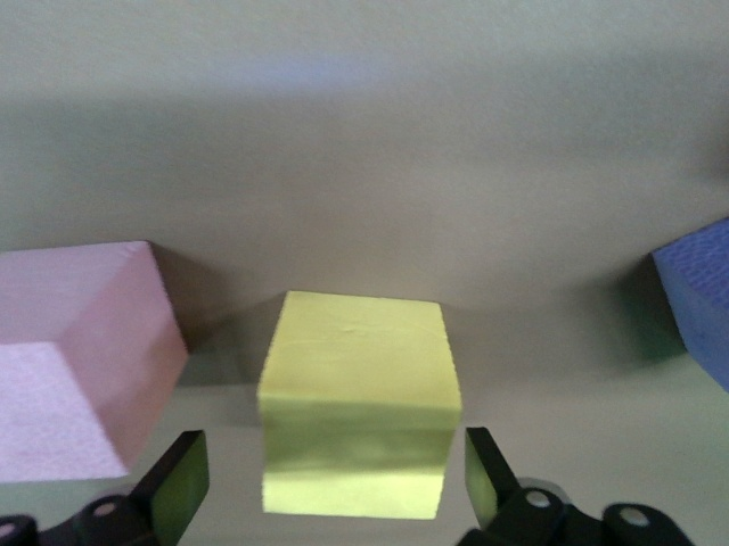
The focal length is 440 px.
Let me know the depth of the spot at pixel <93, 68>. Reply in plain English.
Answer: 5.6 inches.
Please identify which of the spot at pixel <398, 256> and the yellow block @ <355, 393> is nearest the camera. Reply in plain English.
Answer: The yellow block @ <355, 393> is in front.
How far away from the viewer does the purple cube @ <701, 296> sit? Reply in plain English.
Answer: Looks like 5.8 inches.
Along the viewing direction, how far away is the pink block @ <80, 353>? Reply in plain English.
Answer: 5.1 inches or so.
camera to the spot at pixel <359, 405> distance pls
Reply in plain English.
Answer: Somewhere near 5.2 inches.
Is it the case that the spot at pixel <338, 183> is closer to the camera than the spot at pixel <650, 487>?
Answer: yes
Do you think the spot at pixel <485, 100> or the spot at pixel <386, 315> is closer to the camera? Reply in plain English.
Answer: I'd say the spot at pixel <485, 100>.
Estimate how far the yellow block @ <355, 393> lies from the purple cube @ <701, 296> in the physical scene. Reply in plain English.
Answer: Roughly 4.8 inches in a straight line.
